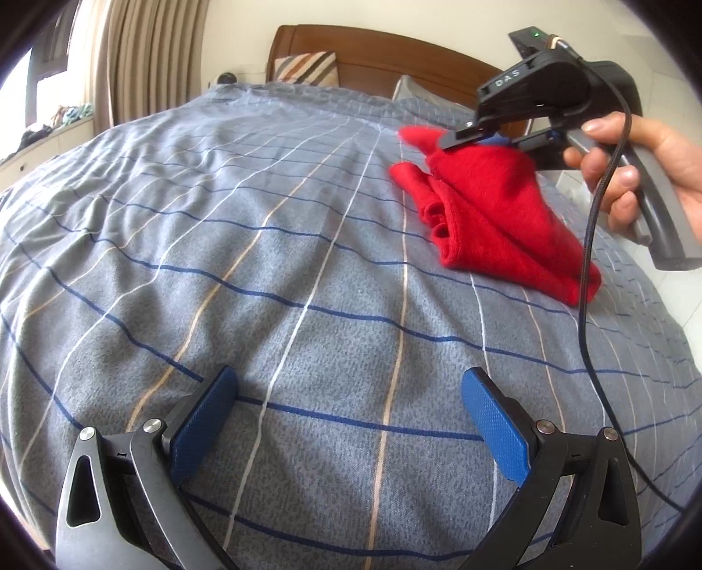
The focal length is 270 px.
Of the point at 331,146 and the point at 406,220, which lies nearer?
the point at 406,220

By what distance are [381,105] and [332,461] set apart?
1.380m

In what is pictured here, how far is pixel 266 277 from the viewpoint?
0.136 meters

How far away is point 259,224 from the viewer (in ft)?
0.560

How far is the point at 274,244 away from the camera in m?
0.157

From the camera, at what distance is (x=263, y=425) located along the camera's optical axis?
84 millimetres

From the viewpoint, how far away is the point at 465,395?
9.9 centimetres

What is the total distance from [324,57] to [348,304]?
179.0 centimetres

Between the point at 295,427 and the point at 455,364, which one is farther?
the point at 455,364

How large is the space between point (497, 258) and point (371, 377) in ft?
0.432

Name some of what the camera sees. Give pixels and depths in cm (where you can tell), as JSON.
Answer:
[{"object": "cable", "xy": [586, 280]}, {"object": "red cloth", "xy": [496, 205], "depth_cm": 18.3}, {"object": "headboard", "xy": [377, 57]}, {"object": "quilt", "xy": [219, 245], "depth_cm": 15.0}]

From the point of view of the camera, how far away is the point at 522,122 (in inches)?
50.18

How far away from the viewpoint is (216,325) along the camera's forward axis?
0.358 feet

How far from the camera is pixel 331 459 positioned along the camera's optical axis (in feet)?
0.262

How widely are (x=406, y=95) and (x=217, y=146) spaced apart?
1.353 metres

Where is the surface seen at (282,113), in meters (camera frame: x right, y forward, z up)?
(-0.175, 0.602, 0.476)

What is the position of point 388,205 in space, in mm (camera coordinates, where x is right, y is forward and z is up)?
(37, 236, 78)

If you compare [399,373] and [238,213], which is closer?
[399,373]
